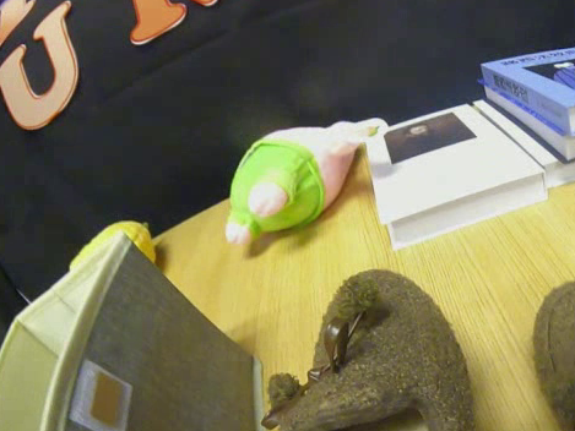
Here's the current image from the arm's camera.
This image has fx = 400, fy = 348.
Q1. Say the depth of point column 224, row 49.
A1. 684 mm.

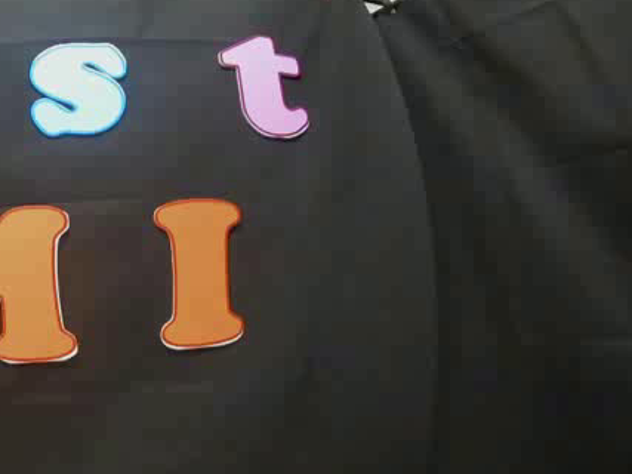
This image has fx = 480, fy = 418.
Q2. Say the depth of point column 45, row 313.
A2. 736 mm.

